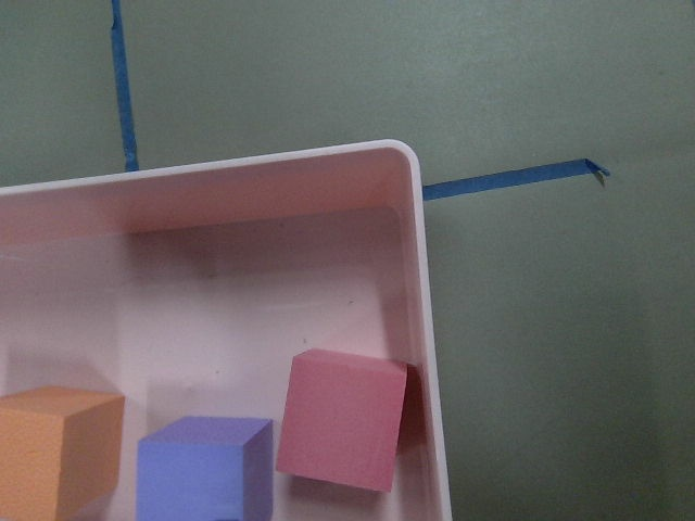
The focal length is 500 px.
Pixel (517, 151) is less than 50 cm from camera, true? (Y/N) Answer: Y
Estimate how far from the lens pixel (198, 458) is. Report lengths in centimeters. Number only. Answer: 27.6
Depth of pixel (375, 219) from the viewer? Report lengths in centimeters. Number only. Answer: 33.6
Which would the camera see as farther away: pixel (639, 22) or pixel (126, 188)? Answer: pixel (639, 22)
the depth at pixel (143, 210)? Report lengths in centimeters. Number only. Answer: 30.3
